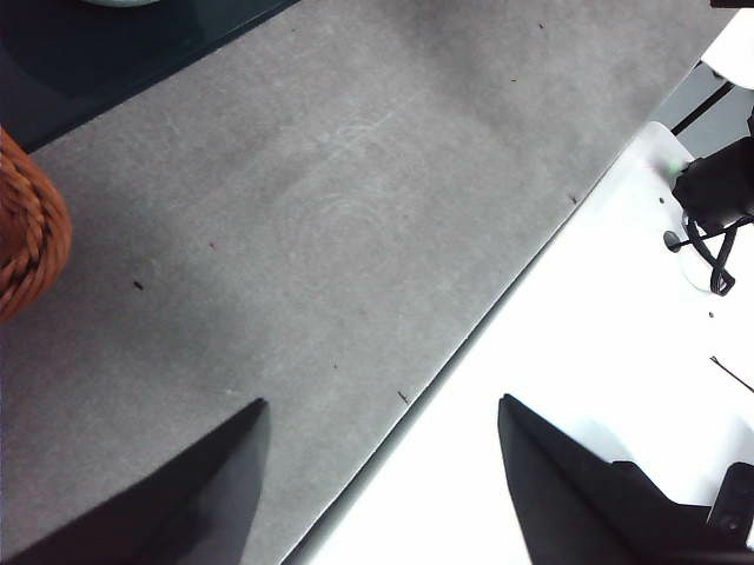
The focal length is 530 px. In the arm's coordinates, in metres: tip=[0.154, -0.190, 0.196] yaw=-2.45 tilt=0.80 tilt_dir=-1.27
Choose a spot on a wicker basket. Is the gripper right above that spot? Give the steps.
Wicker basket: at (35, 223)
Where the gripper would land: (263, 454)
Gap right in the picture ≈ -0.105 m
Gap up in the picture ≈ 0.079 m
Picture right, in the arm's axes = (cos(yaw), sin(yaw)) = (cos(-2.45), sin(-2.45)) = (-0.770, -0.638)
Picture up, in the arm's axes = (-sin(yaw), cos(yaw)) = (0.638, -0.770)
Move = gap right · picture right + gap up · picture up = -0.105 · (-0.770, -0.638) + 0.079 · (0.638, -0.770) = (0.131, 0.006) m
New position = tip + move = (0.154, -0.190) + (0.131, 0.006) = (0.285, -0.184) m
Length of the move = √(0.131² + 0.006²) = 0.131 m
Lined up (within 0.02 m)? 0.131 ≥ 0.02, so no
